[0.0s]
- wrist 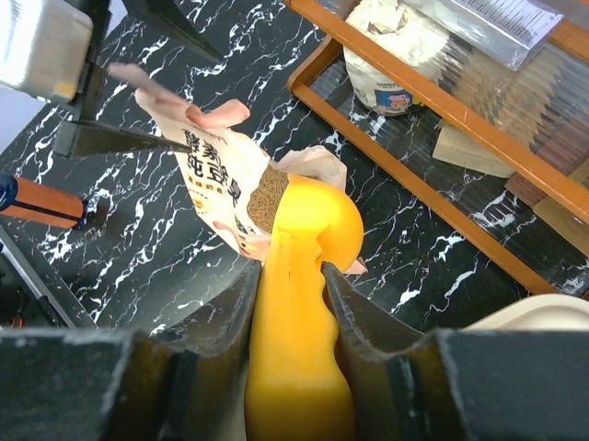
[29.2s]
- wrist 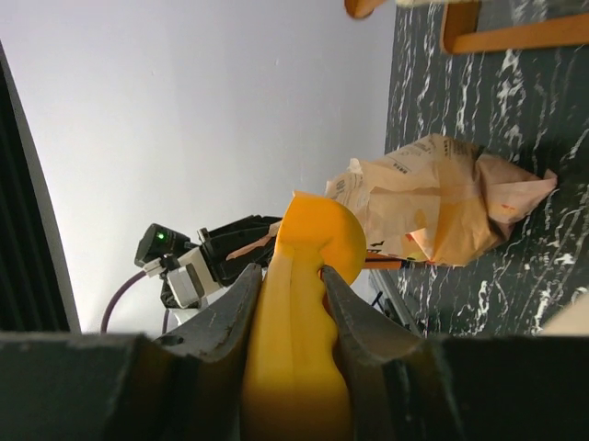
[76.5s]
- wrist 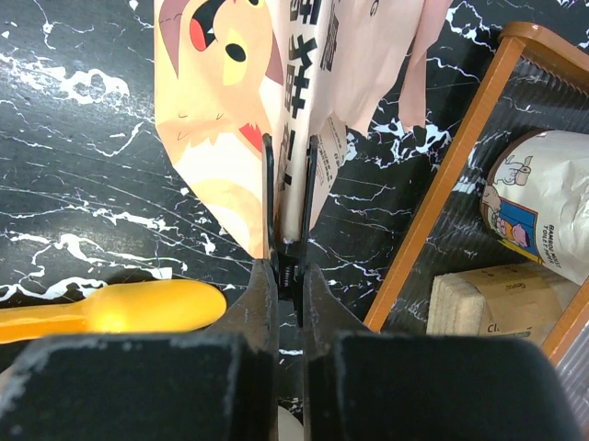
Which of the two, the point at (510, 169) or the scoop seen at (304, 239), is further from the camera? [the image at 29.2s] The point at (510, 169)
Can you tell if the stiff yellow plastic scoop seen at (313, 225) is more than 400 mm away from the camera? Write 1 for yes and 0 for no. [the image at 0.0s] 0
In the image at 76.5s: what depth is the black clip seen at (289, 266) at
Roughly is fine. Roughly 139 mm
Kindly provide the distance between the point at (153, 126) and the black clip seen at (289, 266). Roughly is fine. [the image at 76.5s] Roughly 199 mm
